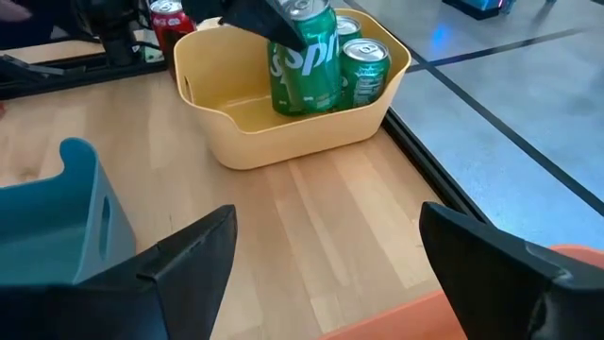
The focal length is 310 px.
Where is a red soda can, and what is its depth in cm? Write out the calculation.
Pixel: (173, 24)
Opposite edges: (159, 41), (195, 28)
Apparent size = √((195 − 159)² + (41 − 28)²) = 38 px
True size ≈ 6.5 cm
Distance = focal length × true size / apparent size = 310 × 6.5 / 38 = 53.0 cm
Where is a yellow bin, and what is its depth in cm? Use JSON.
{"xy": [257, 137], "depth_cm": 34.7}
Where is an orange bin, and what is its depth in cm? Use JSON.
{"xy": [422, 320], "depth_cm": 20.3}
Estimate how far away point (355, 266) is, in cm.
31.6
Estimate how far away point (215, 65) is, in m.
0.441
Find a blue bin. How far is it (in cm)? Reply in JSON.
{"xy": [66, 230], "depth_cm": 34.3}
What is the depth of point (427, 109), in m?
1.790
